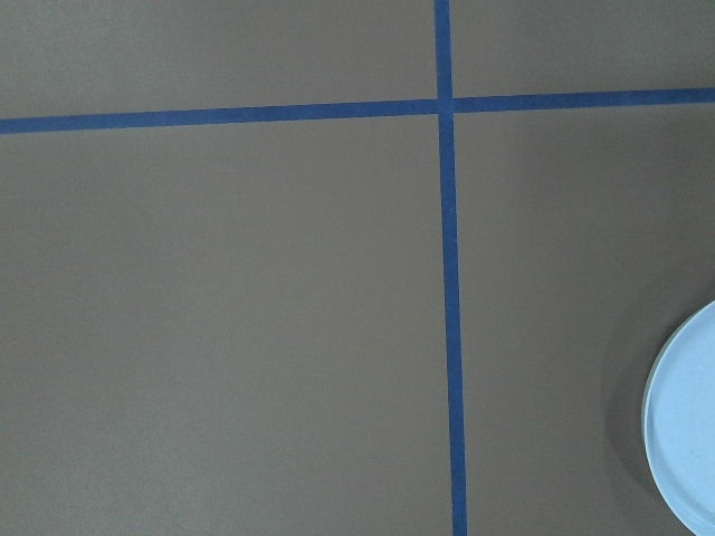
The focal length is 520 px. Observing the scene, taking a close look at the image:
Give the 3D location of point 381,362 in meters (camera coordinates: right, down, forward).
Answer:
(0.017, 0.064, 0.357)

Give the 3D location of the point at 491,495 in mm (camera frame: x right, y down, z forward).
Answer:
(92, 156, 359)

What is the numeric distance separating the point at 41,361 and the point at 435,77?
33.6 cm

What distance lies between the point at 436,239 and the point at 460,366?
89 millimetres

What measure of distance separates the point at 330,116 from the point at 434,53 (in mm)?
82

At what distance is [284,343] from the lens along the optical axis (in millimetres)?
359

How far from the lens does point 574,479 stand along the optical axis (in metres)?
0.357

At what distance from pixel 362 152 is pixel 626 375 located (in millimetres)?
235

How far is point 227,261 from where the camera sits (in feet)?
1.174

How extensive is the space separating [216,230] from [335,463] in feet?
0.597

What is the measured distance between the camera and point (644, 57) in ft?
1.130

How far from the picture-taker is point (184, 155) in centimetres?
35.6

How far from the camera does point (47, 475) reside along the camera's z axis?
0.368 meters

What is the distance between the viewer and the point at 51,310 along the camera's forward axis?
0.363m

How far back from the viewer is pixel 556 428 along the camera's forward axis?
0.356 meters

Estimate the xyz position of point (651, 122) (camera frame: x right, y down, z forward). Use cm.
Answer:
(19.7, -9.9, 34.6)

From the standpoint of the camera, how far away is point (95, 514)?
1.207ft

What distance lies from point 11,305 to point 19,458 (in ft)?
0.360
